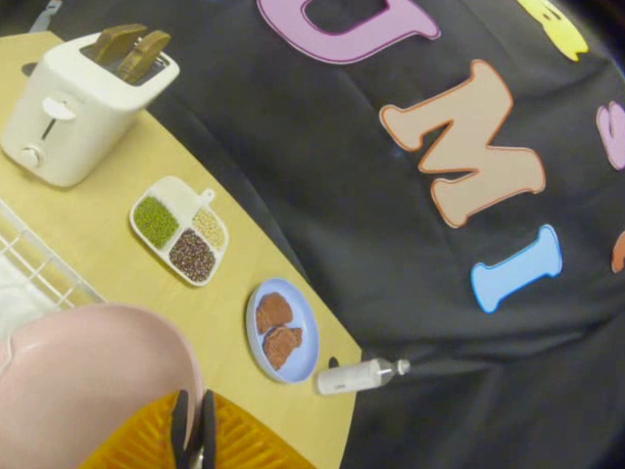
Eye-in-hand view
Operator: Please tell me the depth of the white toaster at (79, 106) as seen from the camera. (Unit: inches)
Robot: It's 9.6in away.
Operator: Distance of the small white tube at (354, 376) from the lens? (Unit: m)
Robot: It's roughly 0.540m from the lens.
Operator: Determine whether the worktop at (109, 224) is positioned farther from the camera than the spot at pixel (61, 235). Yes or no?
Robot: Yes.
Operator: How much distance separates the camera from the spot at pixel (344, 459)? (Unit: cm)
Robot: Somewhere near 83.4cm.
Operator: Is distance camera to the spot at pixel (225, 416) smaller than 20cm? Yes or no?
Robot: Yes.
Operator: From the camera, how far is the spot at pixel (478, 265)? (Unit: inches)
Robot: Maybe 29.0in.
